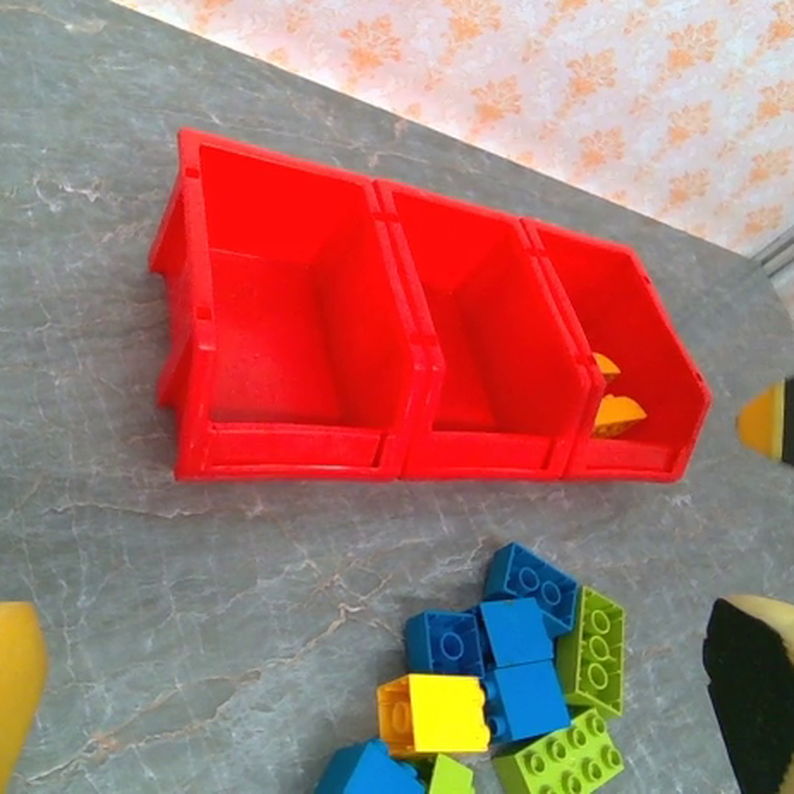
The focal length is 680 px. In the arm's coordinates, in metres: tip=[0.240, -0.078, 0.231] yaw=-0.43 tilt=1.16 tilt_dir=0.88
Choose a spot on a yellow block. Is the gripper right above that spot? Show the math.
Yellow block: pixel (428, 712)
Spot straight below the gripper: (82, 787)
Error right in the image ≈ 0.136 m
Error up in the image ≈ 0.033 m
Image right, in the arm's axes = (cos(yaw), sin(yaw)) = (cos(-0.43), sin(-0.43)) = (0.909, -0.417)
Image up, in the arm's axes = (-sin(yaw), cos(yaw)) = (0.417, 0.909)
Move = error right * image right + error up * image up = 0.136 * (0.909, -0.417) + 0.033 * (0.417, 0.909) = (0.137, -0.027) m
Goal = tip + move = (0.240, -0.078) + (0.137, -0.027) = (0.377, -0.105) m
Length of the move = sqrt(0.137^2 + (-0.027)^2) = 0.140 m
Lined up (within 0.02 m)? 0.140 >= 0.02, so no
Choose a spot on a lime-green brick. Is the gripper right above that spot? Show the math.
Lime-green brick: pixel (593, 648)
Spot straight below the gripper: (82, 787)
Error right in the image ≈ 0.259 m
Error up in the image ≈ 0.078 m
Image right, in the arm's axes = (cos(yaw), sin(yaw)) = (cos(-0.43), sin(-0.43)) = (0.909, -0.417)
Image up, in the arm's axes = (-sin(yaw), cos(yaw)) = (0.417, 0.909)
Move = error right * image right + error up * image up = 0.259 * (0.909, -0.417) + 0.078 * (0.417, 0.909) = (0.268, -0.037) m
Goal = tip + move = (0.240, -0.078) + (0.268, -0.037) = (0.508, -0.115) m
Length of the move = sqrt(0.268^2 + (-0.037)^2) = 0.271 m
Lined up (within 0.02 m)? 0.271 >= 0.02, so no
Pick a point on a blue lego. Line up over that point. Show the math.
Blue lego: pixel (519, 574)
Spot straight below the gripper: (82, 787)
Error right in the image ≈ 0.206 m
Error up in the image ≈ 0.110 m
Image right, in the arm's axes = (cos(yaw), sin(yaw)) = (cos(-0.43), sin(-0.43)) = (0.909, -0.417)
Image up, in the arm's axes = (-sin(yaw), cos(yaw)) = (0.417, 0.909)
Move = error right * image right + error up * image up = 0.206 * (0.909, -0.417) + 0.110 * (0.417, 0.909) = (0.233, 0.014) m
Goal = tip + move = (0.240, -0.078) + (0.233, 0.014) = (0.473, -0.064) m
Length of the move = sqrt(0.233^2 + 0.014^2) = 0.233 m
Lined up already (within 0.02 m)? 0.233 >= 0.02, so no
